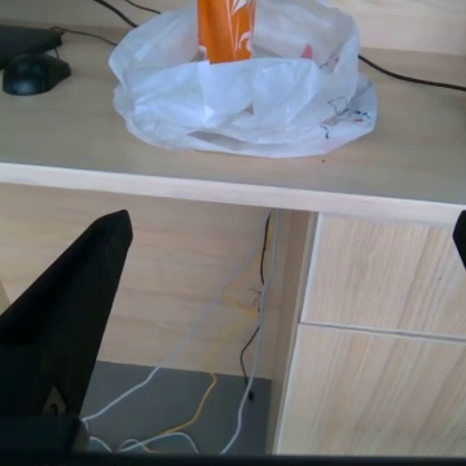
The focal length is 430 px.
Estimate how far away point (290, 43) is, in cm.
55.8
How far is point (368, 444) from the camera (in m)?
0.548
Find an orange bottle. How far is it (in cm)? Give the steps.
Pixel: (220, 44)
Endpoints: (199, 31), (253, 31)
Apparent size = 253 − 199 = 54 px
True size ≈ 5.5 cm
Distance = focal length × true size / apparent size = 430 × 5.5 / 54 = 43.8 cm
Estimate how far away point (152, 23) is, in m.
0.471
